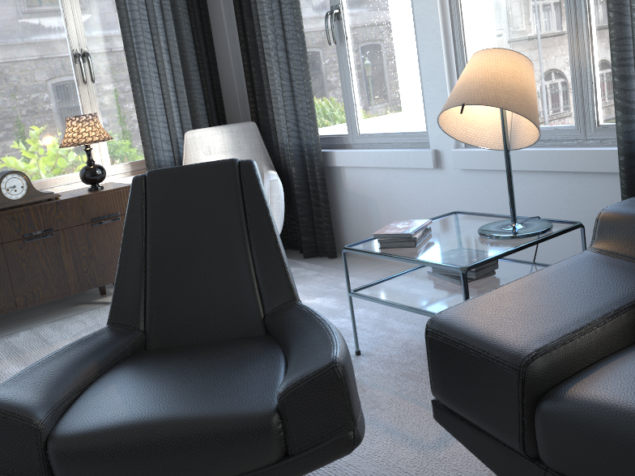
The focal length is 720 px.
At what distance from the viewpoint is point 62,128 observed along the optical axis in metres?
4.00

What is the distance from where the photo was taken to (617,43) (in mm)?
2368

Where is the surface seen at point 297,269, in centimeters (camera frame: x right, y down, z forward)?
(-11, 17, 394)

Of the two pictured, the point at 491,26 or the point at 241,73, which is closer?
the point at 491,26

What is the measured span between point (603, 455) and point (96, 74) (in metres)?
3.54

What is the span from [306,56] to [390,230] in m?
1.65

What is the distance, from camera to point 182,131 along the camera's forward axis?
14.1 feet

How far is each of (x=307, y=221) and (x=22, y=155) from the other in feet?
5.31

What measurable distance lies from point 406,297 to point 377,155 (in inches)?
52.8

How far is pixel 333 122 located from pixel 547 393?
2.76m

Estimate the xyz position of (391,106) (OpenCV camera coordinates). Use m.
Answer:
(0.37, -0.66, 3.60)

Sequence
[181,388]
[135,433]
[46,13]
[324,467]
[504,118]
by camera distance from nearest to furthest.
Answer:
[135,433] < [181,388] < [324,467] < [504,118] < [46,13]

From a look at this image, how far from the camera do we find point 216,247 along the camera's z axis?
6.66 feet

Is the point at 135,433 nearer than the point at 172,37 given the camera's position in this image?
Yes

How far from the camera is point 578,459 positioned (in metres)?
1.38

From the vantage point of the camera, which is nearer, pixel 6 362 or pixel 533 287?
pixel 533 287

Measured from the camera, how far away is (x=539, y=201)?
2.94m

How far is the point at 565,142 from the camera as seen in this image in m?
2.82

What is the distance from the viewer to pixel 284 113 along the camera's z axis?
4.04m

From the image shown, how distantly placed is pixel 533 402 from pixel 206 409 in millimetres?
672

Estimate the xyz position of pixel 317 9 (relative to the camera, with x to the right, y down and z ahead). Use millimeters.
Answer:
(2, -1256, 3884)

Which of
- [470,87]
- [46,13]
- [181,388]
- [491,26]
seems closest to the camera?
[181,388]

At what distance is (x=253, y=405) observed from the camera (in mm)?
1519
